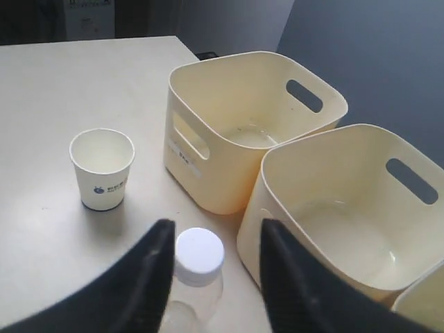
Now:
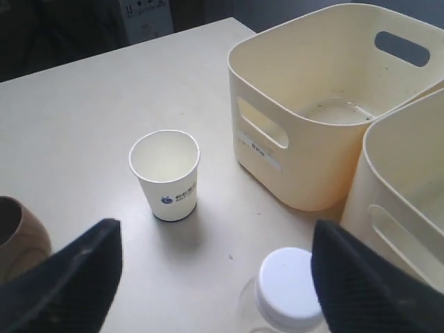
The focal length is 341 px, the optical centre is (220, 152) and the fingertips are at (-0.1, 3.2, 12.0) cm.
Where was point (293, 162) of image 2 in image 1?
[210, 172]
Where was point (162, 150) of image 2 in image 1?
[100, 145]
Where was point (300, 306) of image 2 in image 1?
[205, 266]
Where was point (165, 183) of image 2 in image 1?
[100, 174]
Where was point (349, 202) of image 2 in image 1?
[247, 210]
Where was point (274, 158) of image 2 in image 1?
[196, 166]
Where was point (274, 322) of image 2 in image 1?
[183, 279]
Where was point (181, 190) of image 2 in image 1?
[113, 183]
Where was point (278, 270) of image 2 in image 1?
[191, 243]
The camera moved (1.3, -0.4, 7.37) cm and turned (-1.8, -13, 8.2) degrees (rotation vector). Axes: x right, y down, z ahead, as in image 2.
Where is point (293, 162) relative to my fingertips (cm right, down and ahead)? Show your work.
Same point in image 1: (210, 172)
Lens distortion: small
Without the rotation = (210, 172) rotated by (1.8, 13, -8.2) degrees = (290, 157)
Parallax in y = 157 - 162 = -5 px, too small to triangulate
Depth by eye: about 33.7 cm
Right of the camera = (x - centre x) * depth / focal length = (293 - 220) * 33.7 / 341 = 7.2 cm
Down from the camera = (y - centre y) * depth / focal length = (162 - 152) * 33.7 / 341 = 1.0 cm
From the fingertips = (right, down, depth) - fingertips = (7.2, 1.0, 33.7) - (-0.1, 3.2, 12.0) = (7.3, -2.2, 21.7) cm
Would the fingertips close on that exact spot? no
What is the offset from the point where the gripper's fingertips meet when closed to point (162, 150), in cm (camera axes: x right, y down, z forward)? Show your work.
Same point in image 1: (100, 145)
Lens distortion: small
Without the rotation = (100, 145) rotated by (1.8, 13, -8.2) degrees = (181, 146)
Parallax in x = 181 - 162 = 19 px
Pixels from centre = 181 - 220 = -39 px
Depth = (focal length * move right - pixels from centre * move ahead) / parallax = (341 * 1.3 - (-39) * 7.37) / 19 = (443.3 - (-287.43)) / 19 = 730.73 / 19 = 38.5 cm
Right of the camera = (x - centre x) * depth / focal length = (162 - 220) * 38.5 / 341 = -6.5 cm
Down from the camera = (y - centre y) * depth / focal length = (150 - 152) * 38.5 / 341 = -0.2 cm
From the fingertips = (right, down, depth) - fingertips = (-6.5, -0.2, 38.5) - (-0.1, 3.2, 12.0) = (-6.4, -3.4, 26.5) cm
Would the fingertips close on that exact spot? no
